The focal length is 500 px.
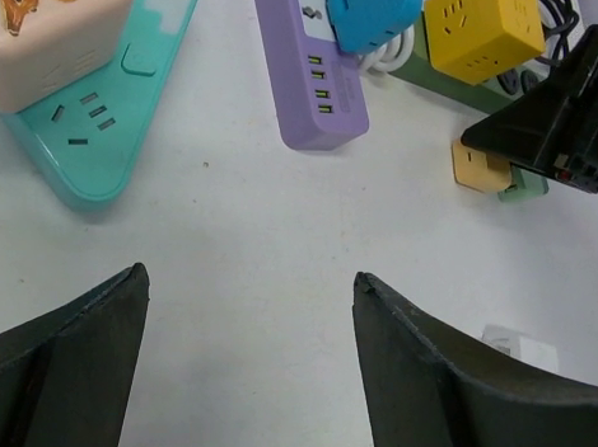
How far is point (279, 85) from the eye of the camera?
0.309 m

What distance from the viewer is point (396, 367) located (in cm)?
10.1

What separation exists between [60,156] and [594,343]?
53.9cm

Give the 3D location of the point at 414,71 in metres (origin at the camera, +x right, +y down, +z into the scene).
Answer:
(0.088, -0.117, 0.388)

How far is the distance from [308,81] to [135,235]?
0.440ft

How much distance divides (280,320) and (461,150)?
0.235m

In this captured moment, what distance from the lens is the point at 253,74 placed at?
307mm

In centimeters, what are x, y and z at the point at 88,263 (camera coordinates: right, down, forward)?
(-9.6, 1.8, 22.1)

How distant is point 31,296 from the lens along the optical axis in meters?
0.203

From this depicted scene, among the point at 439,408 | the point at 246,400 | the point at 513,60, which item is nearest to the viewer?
the point at 439,408

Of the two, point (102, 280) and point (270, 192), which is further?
point (270, 192)

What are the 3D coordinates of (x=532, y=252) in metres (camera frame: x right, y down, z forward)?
(0.220, 0.027, 0.481)

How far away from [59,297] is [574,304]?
0.488 m

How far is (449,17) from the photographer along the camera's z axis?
36.4cm

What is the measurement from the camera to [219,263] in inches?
10.42

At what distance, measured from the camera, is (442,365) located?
82mm

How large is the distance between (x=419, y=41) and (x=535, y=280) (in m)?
0.248

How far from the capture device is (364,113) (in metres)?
0.318

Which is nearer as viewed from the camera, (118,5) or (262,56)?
(118,5)

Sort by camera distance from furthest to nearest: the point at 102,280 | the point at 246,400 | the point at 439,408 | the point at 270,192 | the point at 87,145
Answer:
the point at 270,192, the point at 246,400, the point at 102,280, the point at 87,145, the point at 439,408

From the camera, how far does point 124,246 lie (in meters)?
0.233

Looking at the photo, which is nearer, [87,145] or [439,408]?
[439,408]

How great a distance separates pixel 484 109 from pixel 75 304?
43.9 cm
